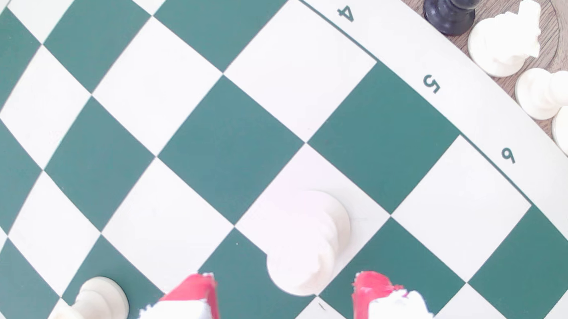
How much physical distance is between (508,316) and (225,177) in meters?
0.11

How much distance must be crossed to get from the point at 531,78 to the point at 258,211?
0.10m

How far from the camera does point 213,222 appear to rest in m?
0.16

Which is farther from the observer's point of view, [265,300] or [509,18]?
[265,300]

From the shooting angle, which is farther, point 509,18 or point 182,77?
point 182,77

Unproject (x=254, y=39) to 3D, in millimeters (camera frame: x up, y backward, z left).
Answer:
(40, -160, 10)

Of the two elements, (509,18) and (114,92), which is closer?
(509,18)

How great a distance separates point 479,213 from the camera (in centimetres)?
15.4

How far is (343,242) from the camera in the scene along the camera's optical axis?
0.512 ft

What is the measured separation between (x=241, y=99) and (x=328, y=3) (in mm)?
44

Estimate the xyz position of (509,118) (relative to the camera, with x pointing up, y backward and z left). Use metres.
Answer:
(0.015, -0.152, -0.076)

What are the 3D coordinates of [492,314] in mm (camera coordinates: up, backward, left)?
(-55, -154, -73)

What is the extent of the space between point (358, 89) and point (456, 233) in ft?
0.19

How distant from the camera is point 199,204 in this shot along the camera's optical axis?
0.538ft

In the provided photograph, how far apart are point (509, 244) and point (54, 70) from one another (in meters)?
0.18

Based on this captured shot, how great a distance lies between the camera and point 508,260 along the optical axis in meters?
0.15

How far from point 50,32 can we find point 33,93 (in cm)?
2.6

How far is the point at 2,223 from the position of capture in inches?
6.87

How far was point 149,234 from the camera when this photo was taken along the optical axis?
16.6 cm

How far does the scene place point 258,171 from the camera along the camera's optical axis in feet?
0.53

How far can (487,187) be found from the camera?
153 millimetres
